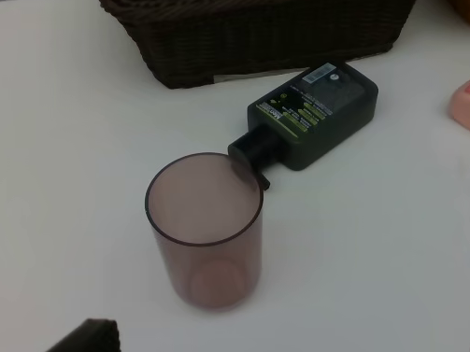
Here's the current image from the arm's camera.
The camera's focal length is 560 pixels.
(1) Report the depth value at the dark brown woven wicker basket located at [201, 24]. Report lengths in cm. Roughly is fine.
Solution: 47cm
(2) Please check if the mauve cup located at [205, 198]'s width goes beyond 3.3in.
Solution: no
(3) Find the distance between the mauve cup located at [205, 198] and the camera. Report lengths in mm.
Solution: 375mm
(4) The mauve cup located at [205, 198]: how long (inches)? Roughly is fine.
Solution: 4in
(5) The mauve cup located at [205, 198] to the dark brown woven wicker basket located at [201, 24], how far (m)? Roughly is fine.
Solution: 0.17m
